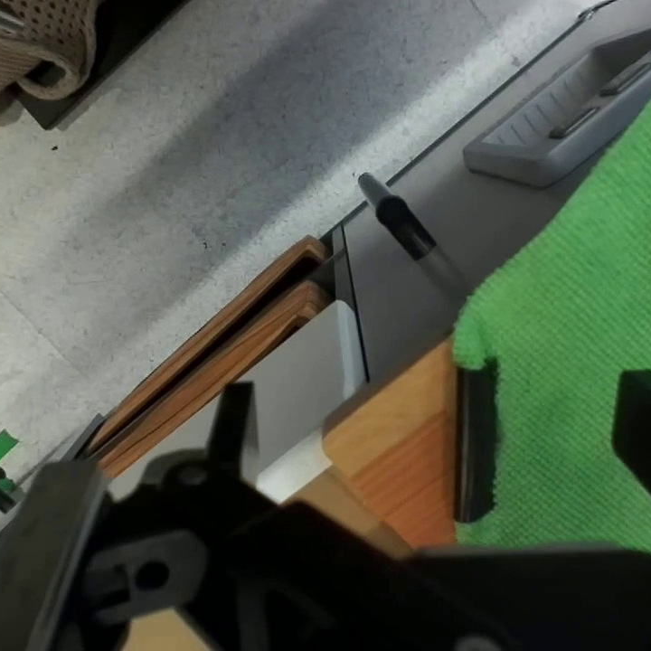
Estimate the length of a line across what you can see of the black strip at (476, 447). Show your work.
Physical size ~ 4.7 cm
Endpoints: (476, 521), (478, 370)
Size in the image = sqrt((478 - 476)**2 + (521 - 370)**2) = 151 px
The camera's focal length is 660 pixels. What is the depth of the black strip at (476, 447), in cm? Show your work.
Distance = focal length * physical size / size in the image = 660 * 4.7 / 151 = 20.5 cm
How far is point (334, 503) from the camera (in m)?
0.222
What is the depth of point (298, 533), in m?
0.091
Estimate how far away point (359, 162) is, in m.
0.747
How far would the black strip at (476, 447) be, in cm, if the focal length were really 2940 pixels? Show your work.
Distance = focal length * physical size / size in the image = 2940 * 4.7 / 151 = 91.5 cm
